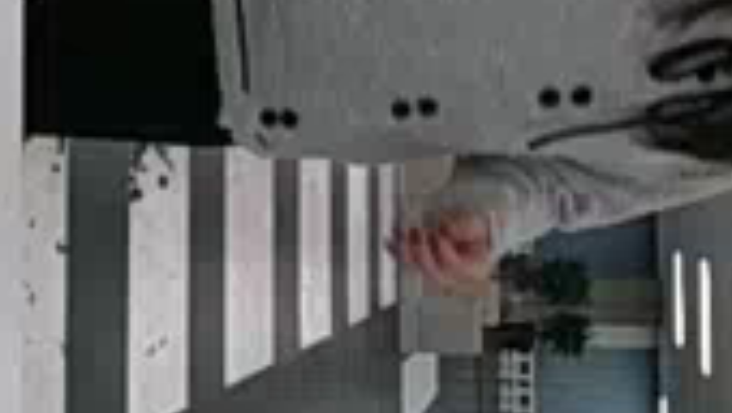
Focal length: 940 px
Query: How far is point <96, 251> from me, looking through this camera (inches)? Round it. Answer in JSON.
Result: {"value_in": 89}
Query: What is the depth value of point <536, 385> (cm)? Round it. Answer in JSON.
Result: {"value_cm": 1426}
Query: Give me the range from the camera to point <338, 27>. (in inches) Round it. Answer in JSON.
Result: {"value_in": 32}
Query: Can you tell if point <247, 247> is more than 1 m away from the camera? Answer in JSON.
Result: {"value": true}
